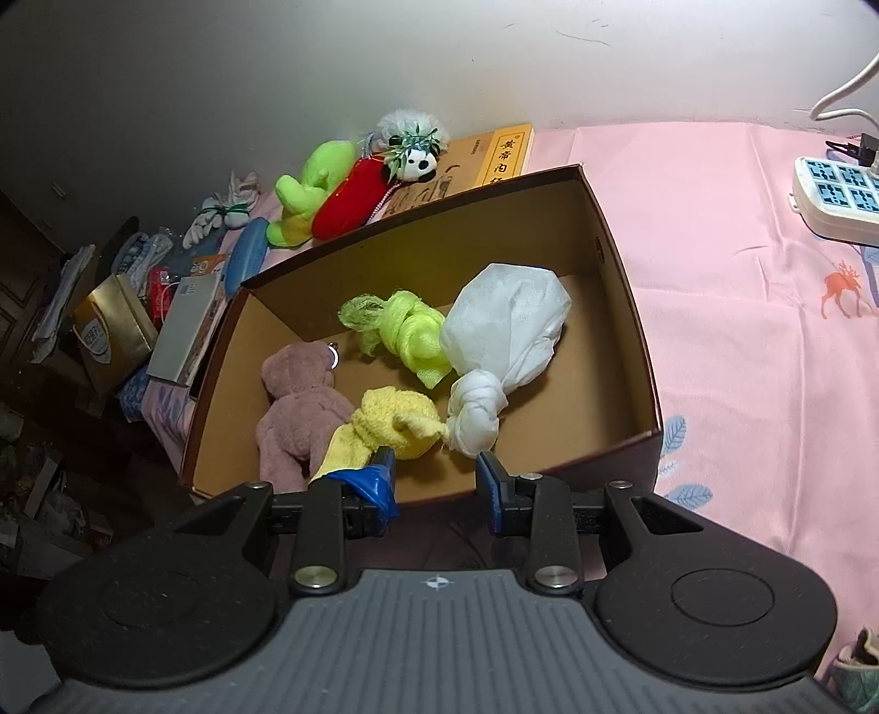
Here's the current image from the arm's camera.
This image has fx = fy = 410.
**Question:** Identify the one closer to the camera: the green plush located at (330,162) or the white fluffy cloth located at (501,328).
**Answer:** the white fluffy cloth

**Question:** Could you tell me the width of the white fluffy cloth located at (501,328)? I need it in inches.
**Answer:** 2.9 in

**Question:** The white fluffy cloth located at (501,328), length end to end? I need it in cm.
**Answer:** 13.3 cm

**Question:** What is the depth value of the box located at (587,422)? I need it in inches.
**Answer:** 10.8 in

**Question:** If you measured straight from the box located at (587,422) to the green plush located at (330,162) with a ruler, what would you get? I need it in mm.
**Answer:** 524 mm

